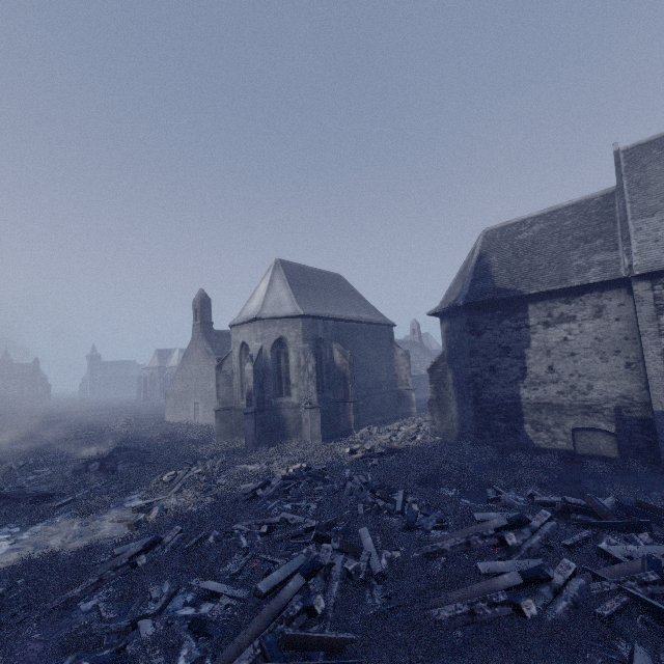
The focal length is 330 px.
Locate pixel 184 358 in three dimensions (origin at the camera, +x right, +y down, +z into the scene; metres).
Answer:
(-15.03, 2.69, 33.75)

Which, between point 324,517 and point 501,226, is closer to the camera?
point 324,517

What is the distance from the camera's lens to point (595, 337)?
506 inches

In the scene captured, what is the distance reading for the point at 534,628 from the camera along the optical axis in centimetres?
479

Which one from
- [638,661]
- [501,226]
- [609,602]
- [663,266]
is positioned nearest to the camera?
[638,661]

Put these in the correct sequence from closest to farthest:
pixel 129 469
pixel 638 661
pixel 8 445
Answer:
pixel 638 661
pixel 129 469
pixel 8 445

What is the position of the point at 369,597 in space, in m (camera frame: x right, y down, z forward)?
(0.68, 4.77, 5.97)

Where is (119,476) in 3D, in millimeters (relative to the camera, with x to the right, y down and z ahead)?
(-9017, 6151, 14109)

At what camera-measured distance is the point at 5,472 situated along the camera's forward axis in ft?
51.5

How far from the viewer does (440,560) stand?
7035 millimetres

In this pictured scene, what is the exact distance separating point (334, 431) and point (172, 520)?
11934mm

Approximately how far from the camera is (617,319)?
1242 cm

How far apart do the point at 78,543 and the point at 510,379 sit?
16362 mm

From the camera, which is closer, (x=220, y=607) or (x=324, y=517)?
(x=220, y=607)

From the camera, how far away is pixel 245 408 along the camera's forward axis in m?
19.9

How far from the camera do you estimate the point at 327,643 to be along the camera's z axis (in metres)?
4.75

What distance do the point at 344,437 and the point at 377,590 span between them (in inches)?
563

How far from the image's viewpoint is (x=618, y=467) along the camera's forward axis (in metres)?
12.3

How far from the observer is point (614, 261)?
12570 mm

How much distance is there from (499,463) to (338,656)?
11.3 metres

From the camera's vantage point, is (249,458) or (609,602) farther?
(249,458)

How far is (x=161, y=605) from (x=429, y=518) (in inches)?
250

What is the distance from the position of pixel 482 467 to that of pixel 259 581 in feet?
33.8
